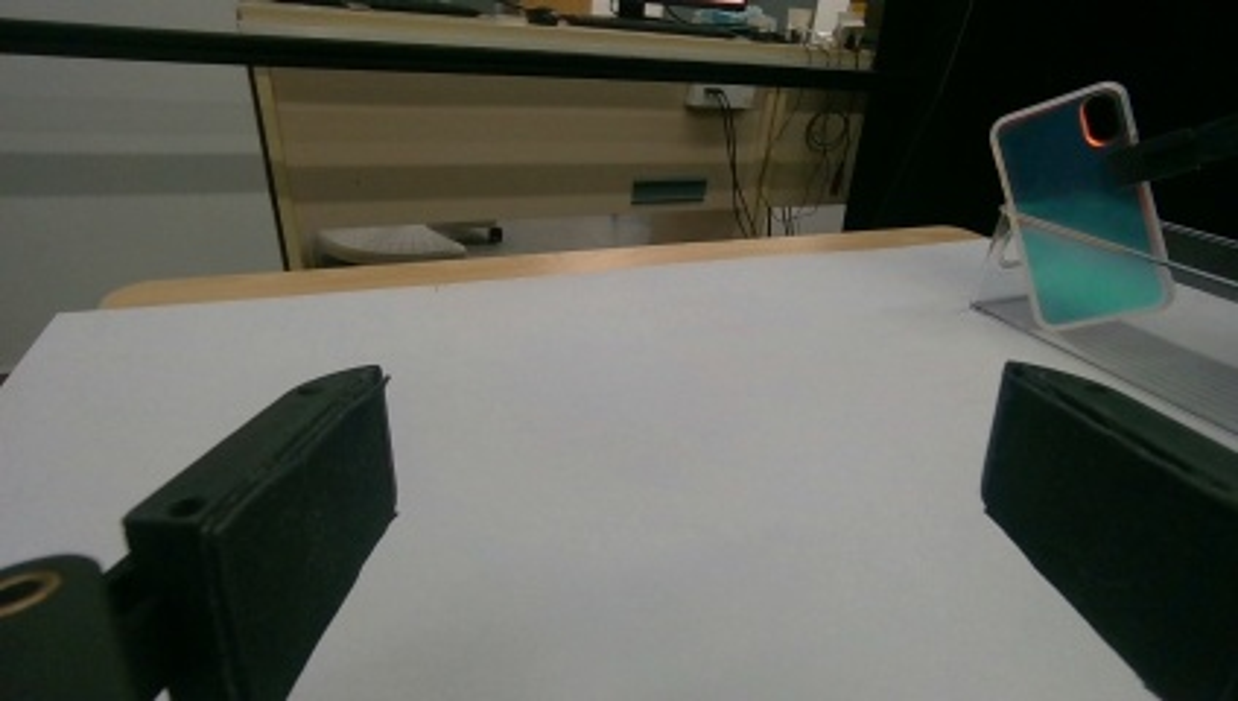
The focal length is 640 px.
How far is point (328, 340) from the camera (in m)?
0.339
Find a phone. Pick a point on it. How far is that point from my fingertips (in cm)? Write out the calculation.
Where the fingertips would meet: at (673, 392), depth ≈ 11.4 cm
Phone: at (1099, 278), depth ≈ 38.9 cm
Ahead = object depth - fingertip depth = 38.9 - 11.4 = 27.5 cm
Right of the fingertips ≈ 28.7 cm
Down from the fingertips ≈ -5.2 cm
Total distance = √(ahead² + right² + down²) = √(27.5² + 28.7² + (-5.2)²) = 40.1 cm
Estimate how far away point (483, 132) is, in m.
1.373
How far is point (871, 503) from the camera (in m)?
0.256
